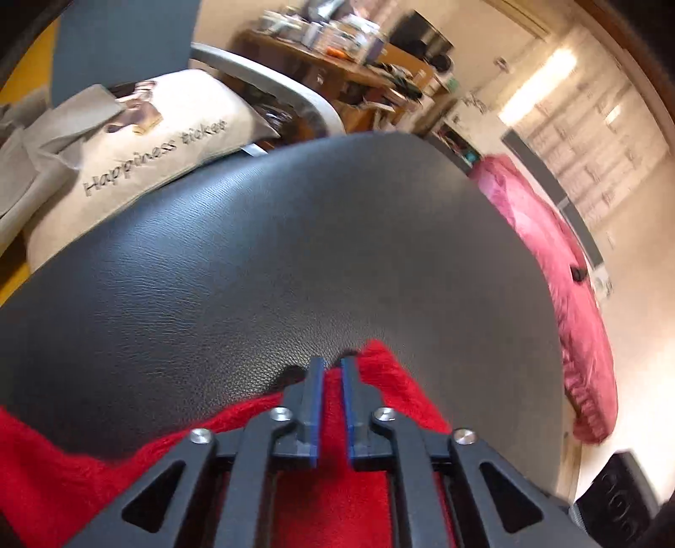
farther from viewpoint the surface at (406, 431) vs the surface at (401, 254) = the surface at (401, 254)
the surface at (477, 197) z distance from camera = 498 millimeters
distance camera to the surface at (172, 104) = 305 millimeters
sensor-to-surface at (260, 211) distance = 183 millimeters
